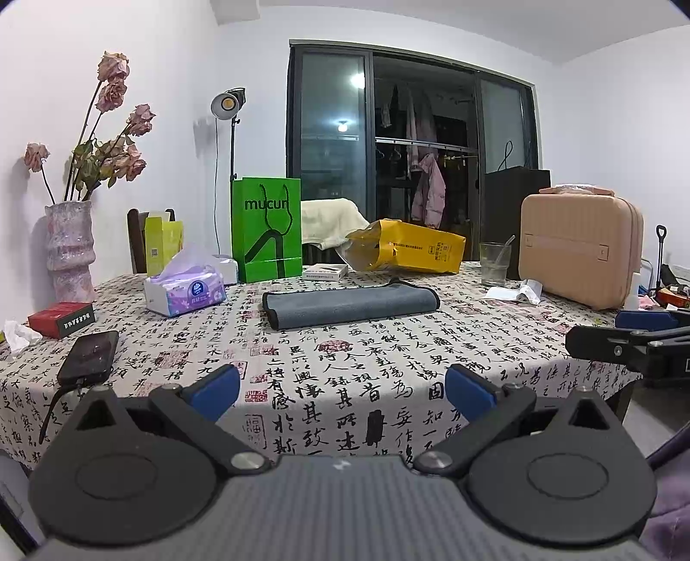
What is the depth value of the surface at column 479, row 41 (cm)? 218.3 centimeters.
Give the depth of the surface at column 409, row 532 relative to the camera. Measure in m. 0.040 meters.
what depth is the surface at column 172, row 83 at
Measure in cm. 124.0 centimeters.
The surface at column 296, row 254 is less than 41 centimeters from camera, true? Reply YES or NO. NO.
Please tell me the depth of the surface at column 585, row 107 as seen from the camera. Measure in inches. 95.5 inches.
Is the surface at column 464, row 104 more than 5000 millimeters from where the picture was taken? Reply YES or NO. NO.
